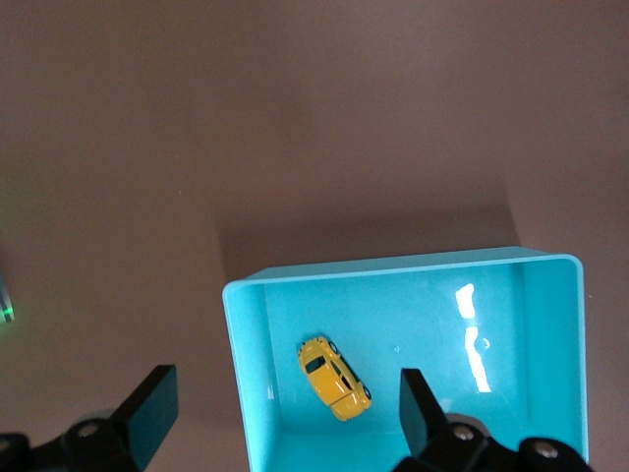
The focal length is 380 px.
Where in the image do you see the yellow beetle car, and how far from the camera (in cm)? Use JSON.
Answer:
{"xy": [334, 380], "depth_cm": 43.5}

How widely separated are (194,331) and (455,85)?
42.1cm

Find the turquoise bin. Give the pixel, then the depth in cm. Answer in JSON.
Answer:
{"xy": [257, 394], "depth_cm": 41.7}

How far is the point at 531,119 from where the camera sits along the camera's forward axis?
0.40 meters

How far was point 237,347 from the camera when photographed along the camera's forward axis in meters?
0.37

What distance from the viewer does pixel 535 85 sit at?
390 mm

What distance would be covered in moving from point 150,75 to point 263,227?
0.724ft

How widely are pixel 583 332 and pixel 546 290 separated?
0.06m

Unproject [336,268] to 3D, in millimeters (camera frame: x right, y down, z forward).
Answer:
(20, 31, 382)

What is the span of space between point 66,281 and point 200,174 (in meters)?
0.24

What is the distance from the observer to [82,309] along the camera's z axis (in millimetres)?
497

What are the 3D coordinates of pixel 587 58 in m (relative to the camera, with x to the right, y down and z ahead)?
(0.273, -0.181, 0.380)

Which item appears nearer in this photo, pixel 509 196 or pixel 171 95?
pixel 509 196

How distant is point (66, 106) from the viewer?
1.505 ft

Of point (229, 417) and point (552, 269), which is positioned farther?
point (229, 417)

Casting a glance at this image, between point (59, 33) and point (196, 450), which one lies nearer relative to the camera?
point (59, 33)

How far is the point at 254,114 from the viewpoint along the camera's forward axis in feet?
1.42

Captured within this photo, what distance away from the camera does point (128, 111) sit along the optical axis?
450mm

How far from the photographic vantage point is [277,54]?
418 mm
